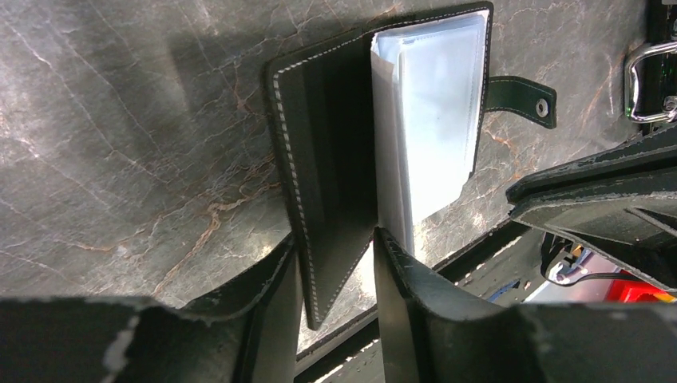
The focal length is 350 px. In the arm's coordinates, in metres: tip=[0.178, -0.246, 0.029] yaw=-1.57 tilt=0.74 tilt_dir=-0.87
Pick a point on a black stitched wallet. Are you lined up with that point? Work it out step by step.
Black stitched wallet: at (318, 77)
Where the gripper would land if it went straight down: (339, 235)
Gap right in the picture: about -0.015 m
Gap up in the picture: about 0.067 m
Picture right, in the arm's axes = (cos(yaw), sin(yaw)) = (cos(-1.57), sin(-1.57)) = (0.001, -1.000)
Picture up, in the arm's axes = (-sin(yaw), cos(yaw)) = (1.000, 0.001)
Move = gap right * picture right + gap up * picture up = -0.015 * (0.001, -1.000) + 0.067 * (1.000, 0.001) = (0.067, 0.015) m
Goal = tip + move = (0.178, -0.246) + (0.067, 0.015) = (0.245, -0.231) m
Length of the move = sqrt(0.067^2 + 0.015^2) = 0.069 m
Lined up (within 0.02 m)? 0.069 >= 0.02, so no
